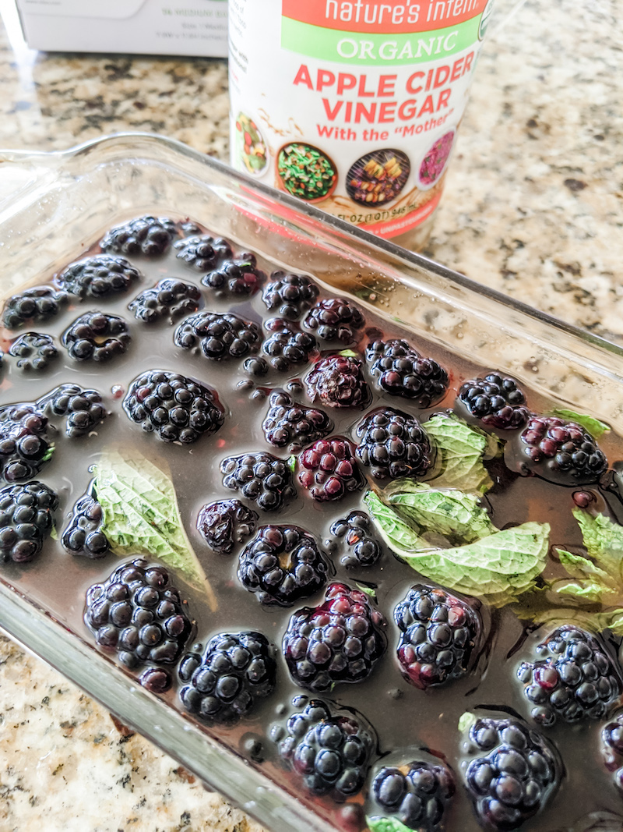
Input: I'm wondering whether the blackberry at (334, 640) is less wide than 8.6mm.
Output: no
